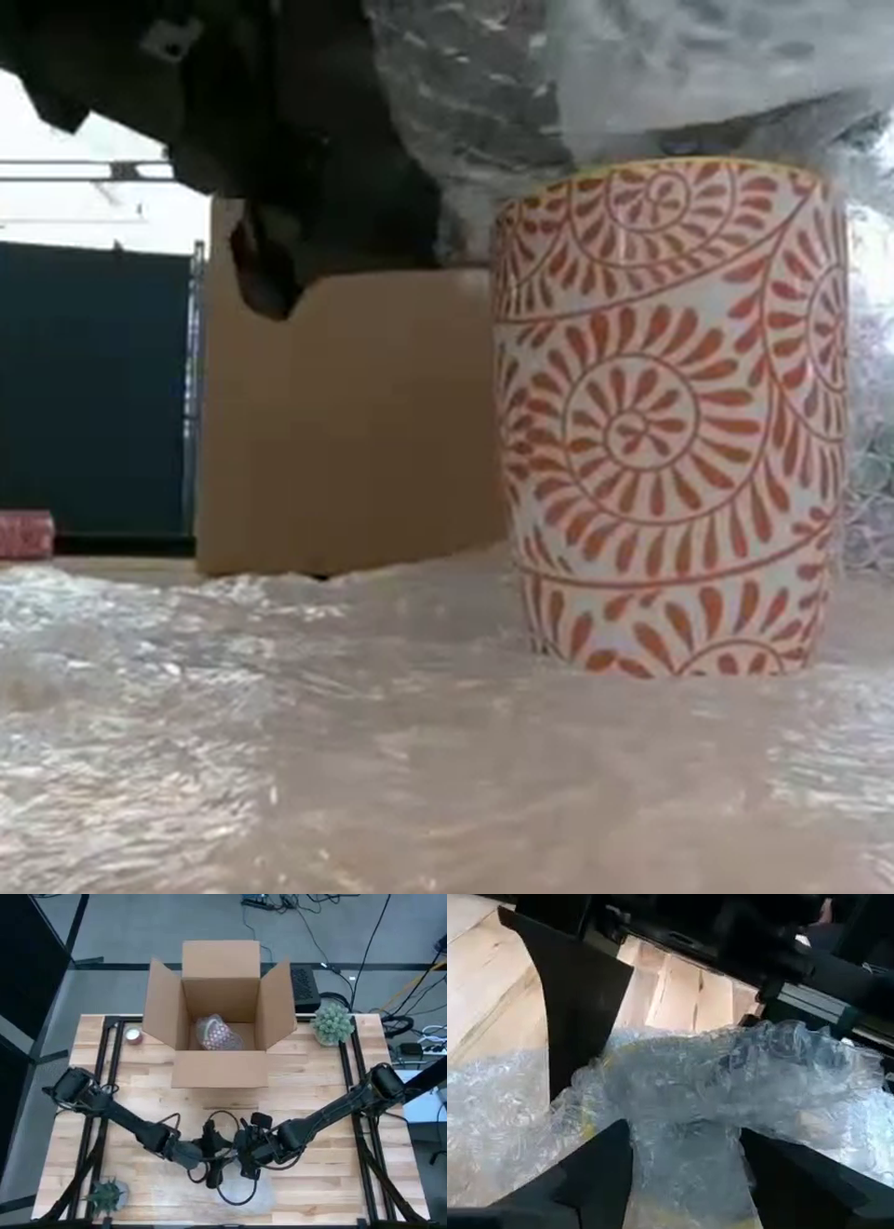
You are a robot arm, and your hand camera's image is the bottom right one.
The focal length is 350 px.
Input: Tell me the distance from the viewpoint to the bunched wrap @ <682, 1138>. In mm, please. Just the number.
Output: 101
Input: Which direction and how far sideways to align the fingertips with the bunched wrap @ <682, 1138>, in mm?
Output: left 3
